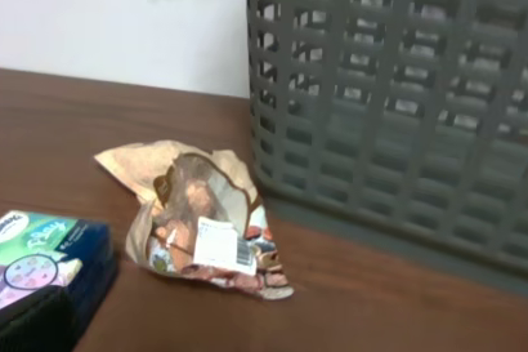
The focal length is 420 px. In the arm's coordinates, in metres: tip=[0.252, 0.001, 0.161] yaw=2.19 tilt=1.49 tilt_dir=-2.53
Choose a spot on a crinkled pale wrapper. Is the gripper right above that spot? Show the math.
Crinkled pale wrapper: at (191, 183)
Spot straight below the gripper: below the image
Error right in the image ≈ -0.053 m
Error up in the image ≈ 0.225 m
Image right, in the arm's axes = (cos(yaw), sin(yaw)) = (cos(2.19), sin(2.19)) = (-0.580, 0.814)
Image up, in the arm's axes = (-sin(yaw), cos(yaw)) = (-0.814, -0.580)
Move = error right · image right + error up · image up = -0.053 · (-0.580, 0.814) + 0.225 · (-0.814, -0.580) = (-0.152, -0.174) m
New position = tip + move = (0.252, 0.001) + (-0.152, -0.174) = (0.100, -0.173) m
Distance to move = √((-0.152)² + (-0.174)²) = 0.231 m
Lined up (within 0.02 m)? 0.231 ≥ 0.02, so no
